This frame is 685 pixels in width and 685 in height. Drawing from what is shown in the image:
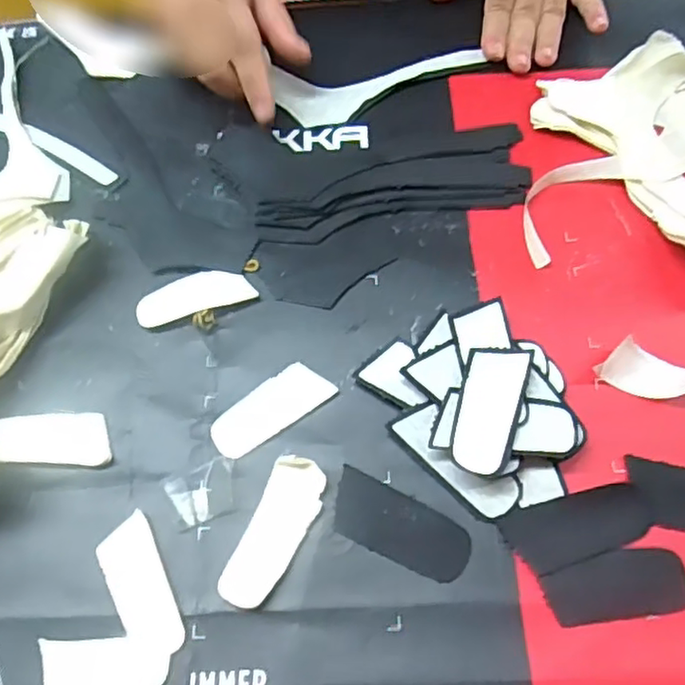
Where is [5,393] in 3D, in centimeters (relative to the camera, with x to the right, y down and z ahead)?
(-18.8, 2.9, 35.9)

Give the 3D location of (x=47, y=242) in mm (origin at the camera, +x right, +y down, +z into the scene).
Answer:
(-175, -60, 382)

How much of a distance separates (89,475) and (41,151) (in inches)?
8.73

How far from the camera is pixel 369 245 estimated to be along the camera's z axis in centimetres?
39.2

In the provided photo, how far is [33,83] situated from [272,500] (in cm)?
33.2

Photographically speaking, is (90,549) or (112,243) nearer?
(90,549)

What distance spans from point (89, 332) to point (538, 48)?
0.35 metres

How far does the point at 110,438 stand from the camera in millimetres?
348

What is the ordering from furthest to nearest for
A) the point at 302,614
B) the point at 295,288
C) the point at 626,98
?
the point at 626,98
the point at 295,288
the point at 302,614

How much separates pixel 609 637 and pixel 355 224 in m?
0.26

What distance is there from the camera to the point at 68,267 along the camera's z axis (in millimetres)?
384

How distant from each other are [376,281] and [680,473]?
19.5cm

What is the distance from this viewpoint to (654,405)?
35.2cm

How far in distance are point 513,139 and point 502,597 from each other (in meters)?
0.28

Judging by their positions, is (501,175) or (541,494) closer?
(541,494)

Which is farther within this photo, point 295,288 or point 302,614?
point 295,288

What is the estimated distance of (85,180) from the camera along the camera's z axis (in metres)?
0.41

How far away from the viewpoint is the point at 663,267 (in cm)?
38.3

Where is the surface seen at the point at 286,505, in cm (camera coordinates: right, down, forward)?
(-2.9, 8.4, 32.9)

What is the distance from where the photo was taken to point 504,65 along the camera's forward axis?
1.451 feet

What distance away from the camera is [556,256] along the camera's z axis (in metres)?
0.39

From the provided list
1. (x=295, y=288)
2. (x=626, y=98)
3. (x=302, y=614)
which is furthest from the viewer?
(x=626, y=98)

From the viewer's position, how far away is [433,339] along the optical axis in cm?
35.0
